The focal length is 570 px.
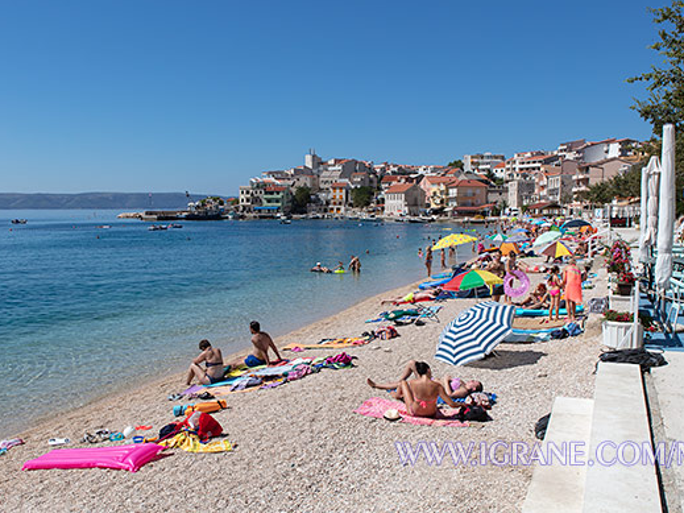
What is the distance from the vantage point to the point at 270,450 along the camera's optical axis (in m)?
6.66

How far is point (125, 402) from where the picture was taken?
10510 mm

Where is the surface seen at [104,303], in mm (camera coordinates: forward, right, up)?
(24051, -10014, -1998)

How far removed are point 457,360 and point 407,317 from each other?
6770 millimetres

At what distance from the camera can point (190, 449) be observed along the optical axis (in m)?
7.00

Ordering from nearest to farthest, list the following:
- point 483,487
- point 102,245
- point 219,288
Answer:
1. point 483,487
2. point 219,288
3. point 102,245

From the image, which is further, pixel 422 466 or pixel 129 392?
pixel 129 392

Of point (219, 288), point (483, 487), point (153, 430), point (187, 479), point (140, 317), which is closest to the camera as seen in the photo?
point (483, 487)

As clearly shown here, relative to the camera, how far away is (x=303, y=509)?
5.04m

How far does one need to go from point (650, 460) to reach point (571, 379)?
370 cm

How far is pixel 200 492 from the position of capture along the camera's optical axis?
5.69 meters

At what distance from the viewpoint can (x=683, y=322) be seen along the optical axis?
28.5 ft

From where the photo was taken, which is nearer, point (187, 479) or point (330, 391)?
point (187, 479)

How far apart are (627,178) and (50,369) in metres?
49.7

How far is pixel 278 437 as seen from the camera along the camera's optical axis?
23.3 feet

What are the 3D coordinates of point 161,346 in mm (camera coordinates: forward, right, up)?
(15690, -4955, -2453)

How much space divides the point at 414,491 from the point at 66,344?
13899 mm

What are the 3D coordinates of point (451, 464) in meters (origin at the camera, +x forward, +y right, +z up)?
(5.57, 1.05, -1.99)

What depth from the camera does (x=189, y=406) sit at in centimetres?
893

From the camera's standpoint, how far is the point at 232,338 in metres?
16.7

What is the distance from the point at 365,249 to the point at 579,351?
46.7 metres

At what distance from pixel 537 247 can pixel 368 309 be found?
7.50 metres

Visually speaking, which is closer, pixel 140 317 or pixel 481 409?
pixel 481 409
